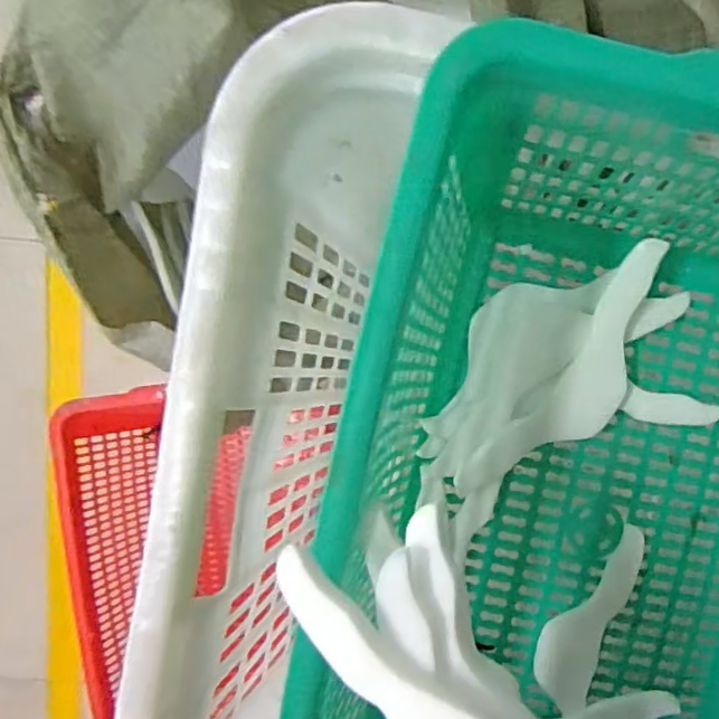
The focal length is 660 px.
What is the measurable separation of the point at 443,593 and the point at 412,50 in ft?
0.948

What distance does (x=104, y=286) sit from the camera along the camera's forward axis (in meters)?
0.773

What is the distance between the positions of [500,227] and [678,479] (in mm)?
270

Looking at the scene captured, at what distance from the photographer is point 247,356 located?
420mm

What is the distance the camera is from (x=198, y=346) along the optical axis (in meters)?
0.399

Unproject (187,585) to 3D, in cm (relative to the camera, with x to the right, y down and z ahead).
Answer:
(-9.9, 14.0, 40.7)

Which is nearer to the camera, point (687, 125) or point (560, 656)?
point (687, 125)

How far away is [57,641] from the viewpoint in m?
1.209

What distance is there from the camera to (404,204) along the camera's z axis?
0.341 m

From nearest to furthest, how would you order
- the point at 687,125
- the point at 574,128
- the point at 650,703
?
the point at 687,125 → the point at 574,128 → the point at 650,703

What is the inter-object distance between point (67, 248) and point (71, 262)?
14 mm

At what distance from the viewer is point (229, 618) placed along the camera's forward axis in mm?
470

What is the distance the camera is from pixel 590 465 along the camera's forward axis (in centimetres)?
54.4

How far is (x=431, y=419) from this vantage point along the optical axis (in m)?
0.552

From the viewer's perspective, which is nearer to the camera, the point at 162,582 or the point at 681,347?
the point at 162,582

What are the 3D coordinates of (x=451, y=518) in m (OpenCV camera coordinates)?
(0.082, 0.141, 0.551)

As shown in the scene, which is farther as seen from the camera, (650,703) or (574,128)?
(650,703)

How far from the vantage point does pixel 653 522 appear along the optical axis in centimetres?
53.5

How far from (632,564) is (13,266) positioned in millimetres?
1606

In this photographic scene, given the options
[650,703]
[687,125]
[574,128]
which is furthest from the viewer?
[650,703]

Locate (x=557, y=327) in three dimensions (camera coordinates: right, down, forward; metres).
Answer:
(0.166, -0.024, 0.527)

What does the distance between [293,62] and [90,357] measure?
970mm

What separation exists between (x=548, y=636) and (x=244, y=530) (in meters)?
0.291
